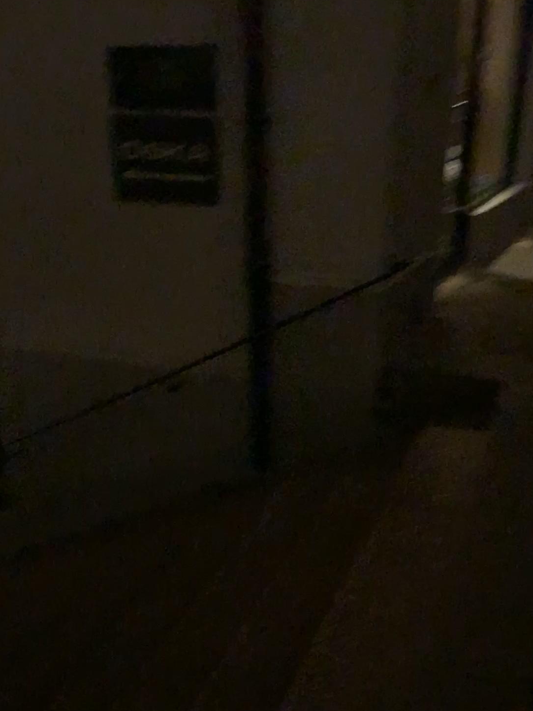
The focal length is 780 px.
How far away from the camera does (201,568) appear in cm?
336

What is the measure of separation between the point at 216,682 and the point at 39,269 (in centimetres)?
271

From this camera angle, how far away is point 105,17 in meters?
3.68

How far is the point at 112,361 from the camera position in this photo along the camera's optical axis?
4372 millimetres

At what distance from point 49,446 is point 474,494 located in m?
2.85

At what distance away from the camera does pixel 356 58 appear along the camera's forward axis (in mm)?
3354

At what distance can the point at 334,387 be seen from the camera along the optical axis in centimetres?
389

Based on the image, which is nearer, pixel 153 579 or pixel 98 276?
pixel 153 579

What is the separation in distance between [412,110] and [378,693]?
8.69 feet

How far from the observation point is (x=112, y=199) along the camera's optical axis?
4.00 metres

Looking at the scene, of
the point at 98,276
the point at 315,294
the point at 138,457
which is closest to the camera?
the point at 315,294

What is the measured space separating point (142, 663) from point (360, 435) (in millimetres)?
1628

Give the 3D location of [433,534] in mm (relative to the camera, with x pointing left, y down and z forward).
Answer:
(-577, 618, 2667)

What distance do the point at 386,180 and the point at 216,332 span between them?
1.15 m

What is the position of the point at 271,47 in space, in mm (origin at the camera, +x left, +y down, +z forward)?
(-23, -1346, 3452)

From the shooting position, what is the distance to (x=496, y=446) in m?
2.97

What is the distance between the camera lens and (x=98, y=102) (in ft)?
12.6

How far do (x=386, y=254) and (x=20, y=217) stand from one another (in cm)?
197

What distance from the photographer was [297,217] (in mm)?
3686

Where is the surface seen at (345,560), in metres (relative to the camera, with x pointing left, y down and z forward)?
(-0.28, 0.74, 2.78)

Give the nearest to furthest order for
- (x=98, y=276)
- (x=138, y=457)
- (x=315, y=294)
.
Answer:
(x=315, y=294), (x=98, y=276), (x=138, y=457)
